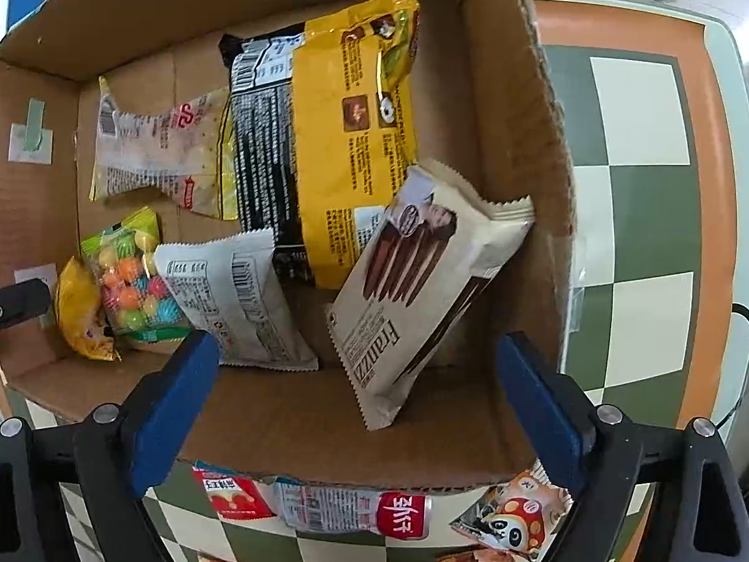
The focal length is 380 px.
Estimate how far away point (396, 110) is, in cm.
18.4
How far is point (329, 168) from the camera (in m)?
0.17
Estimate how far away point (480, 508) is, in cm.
20.7
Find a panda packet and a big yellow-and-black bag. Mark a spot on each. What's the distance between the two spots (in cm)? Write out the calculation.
Panda packet: pixel (505, 519), depth ≈ 19.3 cm
Big yellow-and-black bag: pixel (346, 133), depth ≈ 17.0 cm
Offset across the image ≈ 27.2 cm
Depth offset = 19.3 - 17.0 = 2.3 cm
Straight-line distance = sqrt(offset across the image^2 + depth offset^2) = sqrt(27.2^2 + 2.3^2) = 27.3 cm
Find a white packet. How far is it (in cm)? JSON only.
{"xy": [236, 298], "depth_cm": 18.2}
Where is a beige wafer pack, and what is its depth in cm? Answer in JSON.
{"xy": [420, 280], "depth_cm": 14.2}
